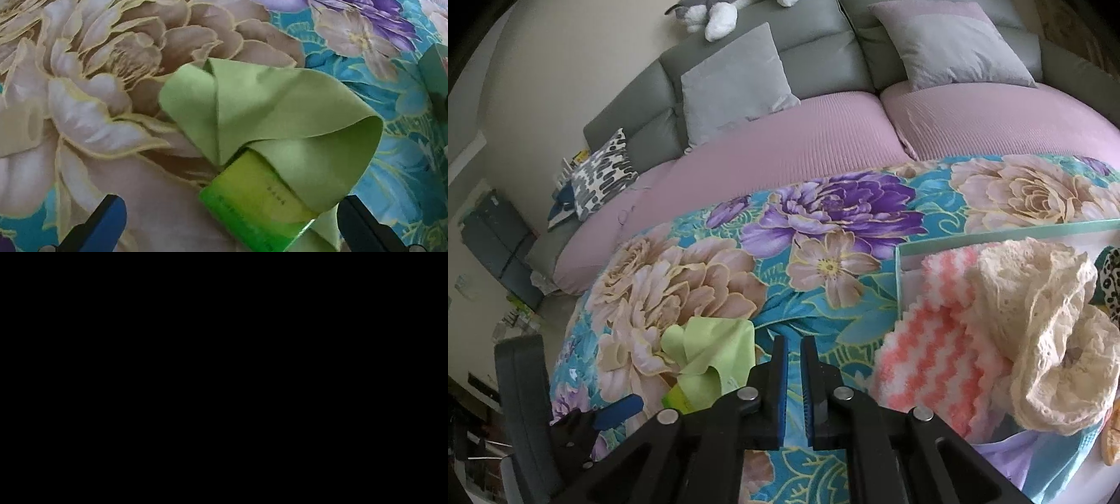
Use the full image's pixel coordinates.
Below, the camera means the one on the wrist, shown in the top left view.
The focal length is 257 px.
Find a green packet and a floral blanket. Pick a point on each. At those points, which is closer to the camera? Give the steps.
Green packet: at (256, 214), depth ≈ 10.5 cm
Floral blanket: at (73, 55), depth ≈ 16.4 cm
Comparison: 10.5 < 16.4
Closer to the camera: green packet
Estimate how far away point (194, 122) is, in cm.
13.6
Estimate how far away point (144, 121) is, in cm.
14.5
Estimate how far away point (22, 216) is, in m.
0.112
